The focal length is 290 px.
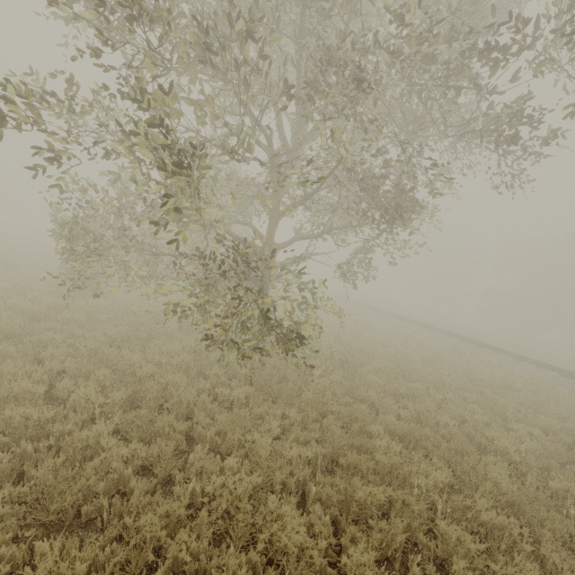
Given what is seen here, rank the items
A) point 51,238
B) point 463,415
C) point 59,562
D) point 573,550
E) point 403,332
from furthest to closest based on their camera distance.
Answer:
point 51,238 > point 403,332 > point 463,415 > point 573,550 > point 59,562

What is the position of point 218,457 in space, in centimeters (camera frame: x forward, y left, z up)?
(506, 121, -300)

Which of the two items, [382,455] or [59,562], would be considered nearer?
[59,562]

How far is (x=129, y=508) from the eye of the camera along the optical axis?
3.63m

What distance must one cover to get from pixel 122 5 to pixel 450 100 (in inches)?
258

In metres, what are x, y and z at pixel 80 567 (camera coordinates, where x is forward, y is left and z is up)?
(2.89, 2.08, -2.82)

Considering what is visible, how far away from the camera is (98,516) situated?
376 centimetres

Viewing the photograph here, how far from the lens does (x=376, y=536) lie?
3934mm

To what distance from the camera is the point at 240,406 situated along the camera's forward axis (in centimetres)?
731

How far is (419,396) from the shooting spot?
31.1ft

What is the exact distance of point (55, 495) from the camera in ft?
11.5

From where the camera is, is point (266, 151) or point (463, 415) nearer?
point (266, 151)

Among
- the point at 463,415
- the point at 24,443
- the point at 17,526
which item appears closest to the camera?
the point at 17,526

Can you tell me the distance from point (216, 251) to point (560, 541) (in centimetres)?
734

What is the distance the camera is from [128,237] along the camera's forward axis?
9.20m

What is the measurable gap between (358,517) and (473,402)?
26.4 feet

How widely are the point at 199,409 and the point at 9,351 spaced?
4.77 meters

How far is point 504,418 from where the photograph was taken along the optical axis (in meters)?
10.0

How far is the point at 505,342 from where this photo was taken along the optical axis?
28.0 m

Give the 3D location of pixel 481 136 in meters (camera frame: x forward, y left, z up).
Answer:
(7.15, -4.82, 3.77)

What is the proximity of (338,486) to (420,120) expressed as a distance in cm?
832

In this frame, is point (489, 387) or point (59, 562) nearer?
point (59, 562)
